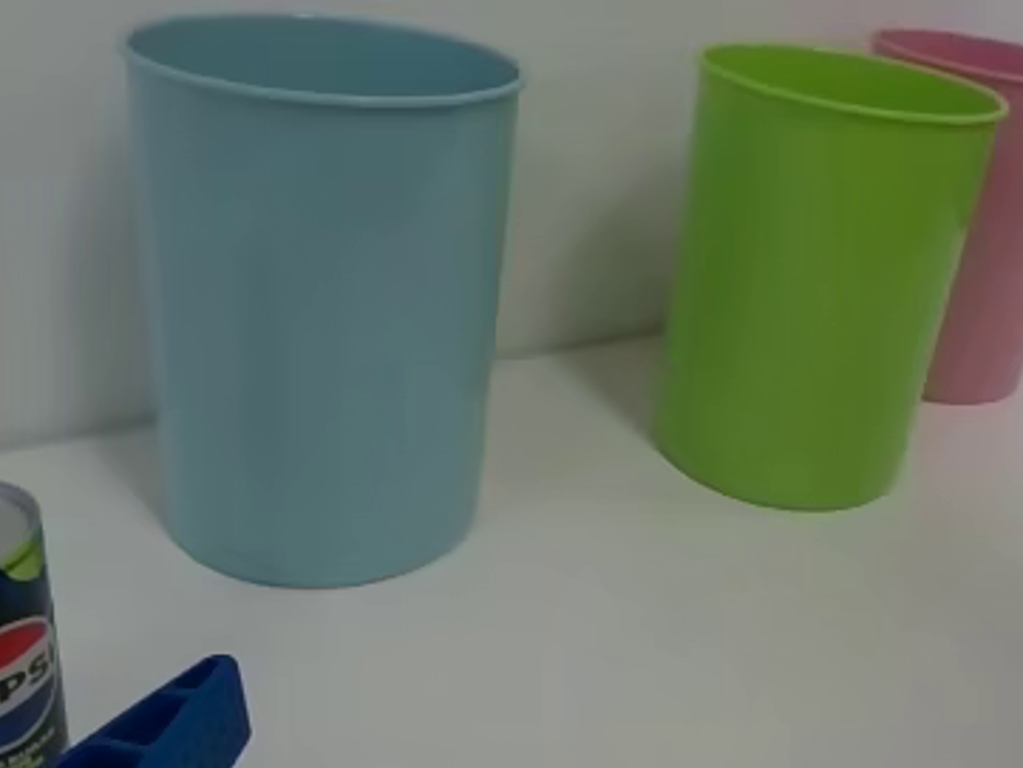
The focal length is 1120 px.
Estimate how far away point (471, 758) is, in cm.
41.3
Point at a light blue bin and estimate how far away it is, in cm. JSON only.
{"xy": [321, 256], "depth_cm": 42.2}
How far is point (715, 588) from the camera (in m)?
0.53
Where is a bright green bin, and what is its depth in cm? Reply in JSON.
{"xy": [820, 242], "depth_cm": 54.3}
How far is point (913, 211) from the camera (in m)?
0.54
